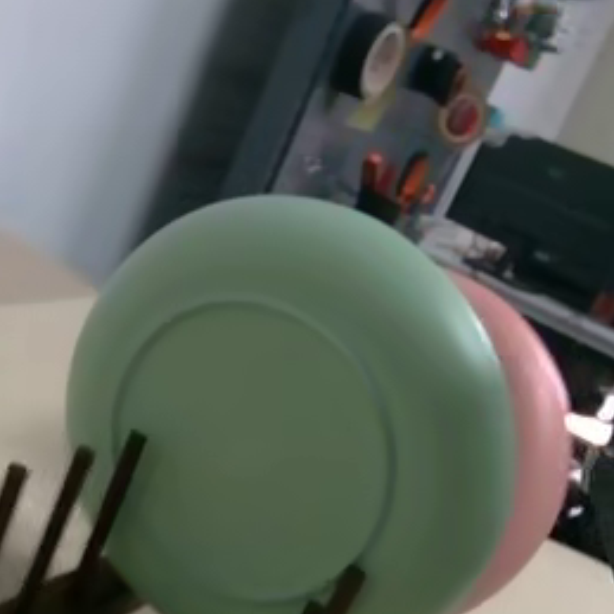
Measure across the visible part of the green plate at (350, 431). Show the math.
True size ≈ 17.5 cm
Edge pixels: (69, 431), (513, 431)
Apparent size = 513 − 69 = 444 px
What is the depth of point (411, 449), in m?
0.317
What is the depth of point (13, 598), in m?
0.374
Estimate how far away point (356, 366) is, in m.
0.320
